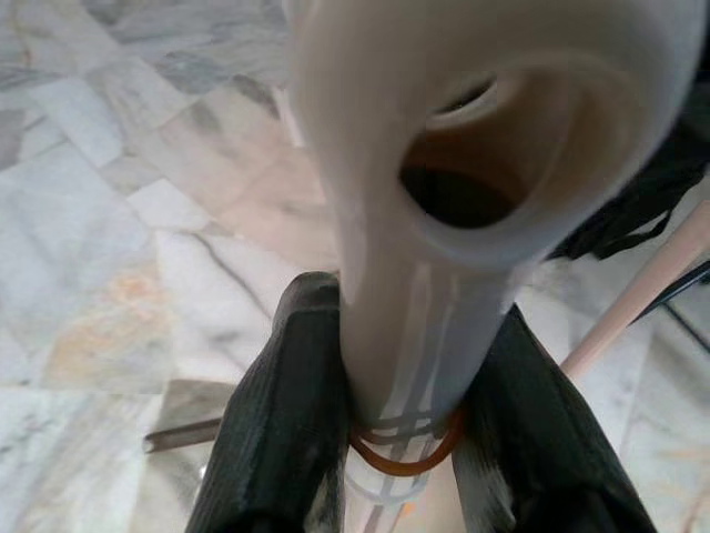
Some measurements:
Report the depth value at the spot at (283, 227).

1.051 m

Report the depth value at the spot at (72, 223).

0.990 m

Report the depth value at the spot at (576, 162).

0.074 m

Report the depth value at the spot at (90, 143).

1.128 m

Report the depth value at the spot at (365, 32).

0.067 m

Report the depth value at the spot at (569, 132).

0.073 m

